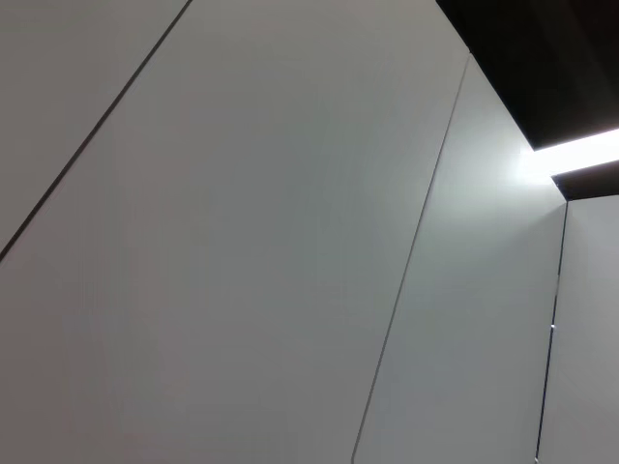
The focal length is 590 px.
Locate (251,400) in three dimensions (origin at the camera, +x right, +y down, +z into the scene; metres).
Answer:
(-0.048, 0.156, 0.552)

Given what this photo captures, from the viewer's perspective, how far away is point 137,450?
463 millimetres

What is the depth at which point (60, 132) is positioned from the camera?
1.522 ft

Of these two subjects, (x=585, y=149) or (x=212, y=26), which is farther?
(x=585, y=149)

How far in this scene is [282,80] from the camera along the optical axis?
0.643 meters

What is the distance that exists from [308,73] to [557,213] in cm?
77.2

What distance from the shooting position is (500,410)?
3.007ft

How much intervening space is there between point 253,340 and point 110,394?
150 millimetres

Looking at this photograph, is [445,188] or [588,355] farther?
[588,355]

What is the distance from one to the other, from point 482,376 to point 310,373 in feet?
1.251

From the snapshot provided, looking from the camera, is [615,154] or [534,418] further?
[615,154]

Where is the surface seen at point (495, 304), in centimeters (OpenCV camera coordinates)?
(31.0, 11.4, 95.5)

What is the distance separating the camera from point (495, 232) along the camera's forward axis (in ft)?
3.249

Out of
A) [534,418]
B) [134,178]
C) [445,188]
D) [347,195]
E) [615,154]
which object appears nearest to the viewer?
[134,178]

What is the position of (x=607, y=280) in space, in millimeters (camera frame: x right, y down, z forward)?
(567, 86, 1107)

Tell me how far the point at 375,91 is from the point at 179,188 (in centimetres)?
35.6

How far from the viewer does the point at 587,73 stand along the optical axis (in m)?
2.706

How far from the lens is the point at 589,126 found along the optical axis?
9.635 ft

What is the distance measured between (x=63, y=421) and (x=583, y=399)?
88.0 cm

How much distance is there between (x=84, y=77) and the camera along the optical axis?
484 millimetres

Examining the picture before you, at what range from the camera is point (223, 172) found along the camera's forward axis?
0.563 meters

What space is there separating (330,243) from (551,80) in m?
2.566

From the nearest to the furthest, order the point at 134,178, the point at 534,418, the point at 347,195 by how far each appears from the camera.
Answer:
the point at 134,178 → the point at 347,195 → the point at 534,418
